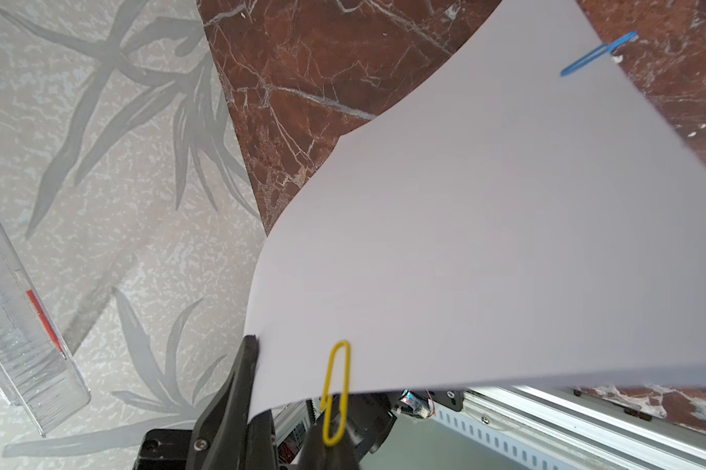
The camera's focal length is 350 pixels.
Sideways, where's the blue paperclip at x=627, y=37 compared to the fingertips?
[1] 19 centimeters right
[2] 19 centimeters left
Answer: 1
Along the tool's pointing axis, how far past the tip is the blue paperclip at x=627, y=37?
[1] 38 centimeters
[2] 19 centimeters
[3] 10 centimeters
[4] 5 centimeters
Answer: 2
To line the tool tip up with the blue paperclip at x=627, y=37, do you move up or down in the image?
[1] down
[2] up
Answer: 2
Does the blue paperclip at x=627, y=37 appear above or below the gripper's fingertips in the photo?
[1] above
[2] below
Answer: 1
